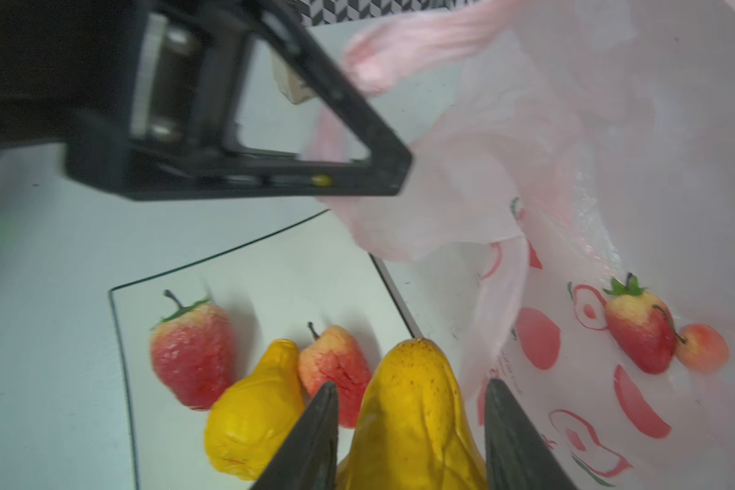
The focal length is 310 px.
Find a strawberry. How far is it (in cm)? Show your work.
Position in the image: (638, 315)
Opposite edges: (618, 344), (662, 301)
Apparent span = sqrt((662 - 618)**2 + (344 - 301)**2) = 62 px
True span ~ 5.9 cm
Depth = focal length * true span / apparent span = 310 * 5.9 / 62 = 29.5 cm
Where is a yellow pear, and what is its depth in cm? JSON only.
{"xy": [257, 412], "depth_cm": 20.4}
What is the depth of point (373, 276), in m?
0.322
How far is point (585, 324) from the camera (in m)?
0.317
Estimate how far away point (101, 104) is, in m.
0.072
